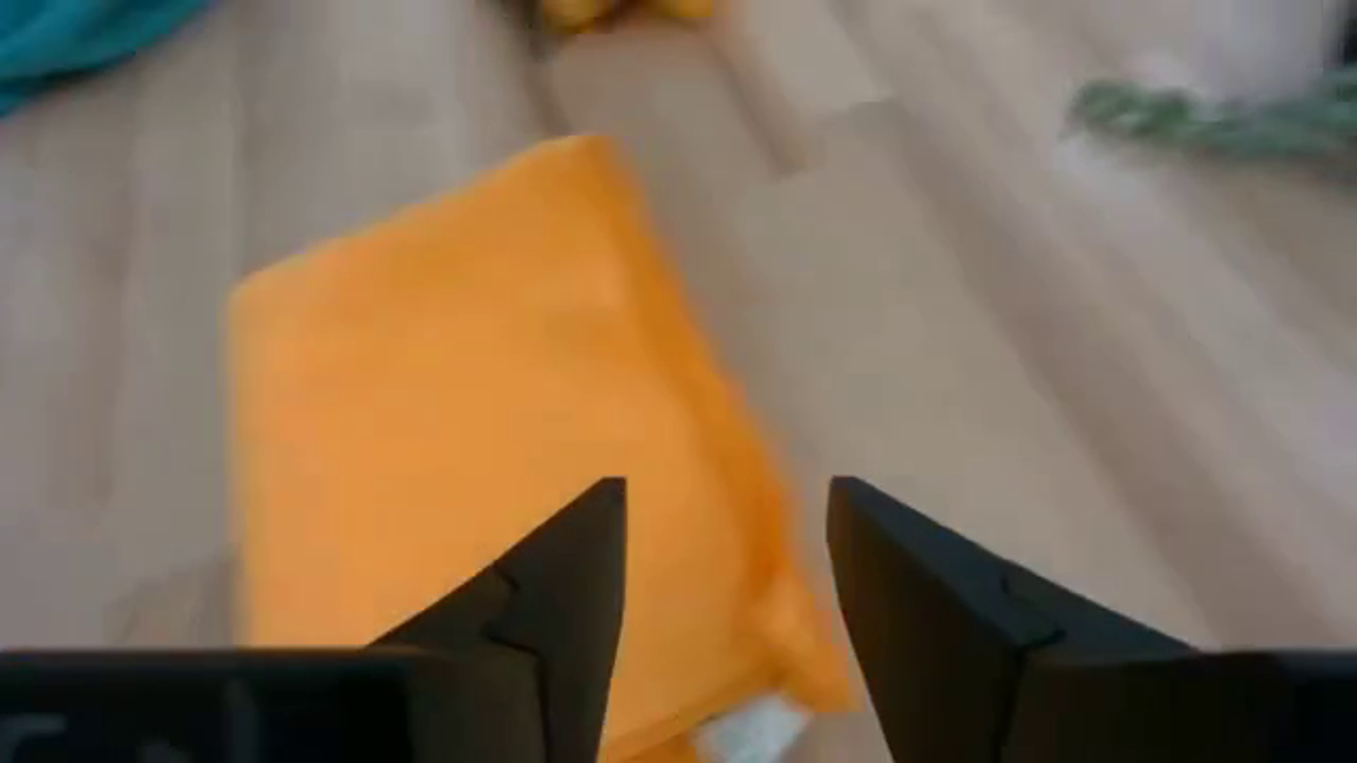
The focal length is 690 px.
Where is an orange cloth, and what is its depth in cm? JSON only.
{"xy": [473, 369], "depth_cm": 23.4}
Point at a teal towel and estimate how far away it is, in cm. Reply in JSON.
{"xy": [64, 34], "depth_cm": 30.7}
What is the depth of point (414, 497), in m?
0.213
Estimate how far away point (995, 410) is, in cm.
21.4
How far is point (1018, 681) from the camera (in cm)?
6.0
